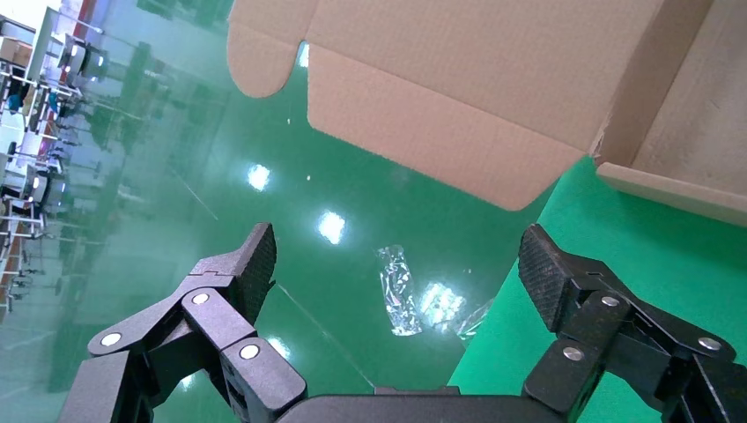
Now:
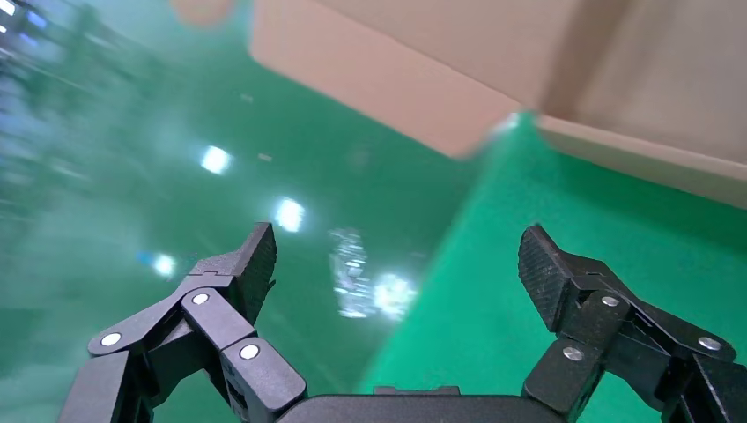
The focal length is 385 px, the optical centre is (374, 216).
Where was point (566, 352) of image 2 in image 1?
on the gripper
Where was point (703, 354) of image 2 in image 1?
on the gripper
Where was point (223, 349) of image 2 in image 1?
on the gripper
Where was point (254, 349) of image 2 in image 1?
on the gripper
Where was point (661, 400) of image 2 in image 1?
on the gripper
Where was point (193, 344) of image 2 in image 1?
on the gripper
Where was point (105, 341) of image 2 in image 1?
on the gripper
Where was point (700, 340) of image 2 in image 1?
on the gripper
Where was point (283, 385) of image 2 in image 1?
on the gripper
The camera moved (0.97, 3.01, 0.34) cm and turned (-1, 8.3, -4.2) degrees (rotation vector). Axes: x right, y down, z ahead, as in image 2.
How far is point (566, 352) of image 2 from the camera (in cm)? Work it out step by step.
In image 1: it moves with the camera, so can't triangulate
Depth ~ 8.5 cm
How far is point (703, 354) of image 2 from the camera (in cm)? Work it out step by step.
In image 1: it moves with the camera, so can't triangulate
Depth ~ 8.8 cm
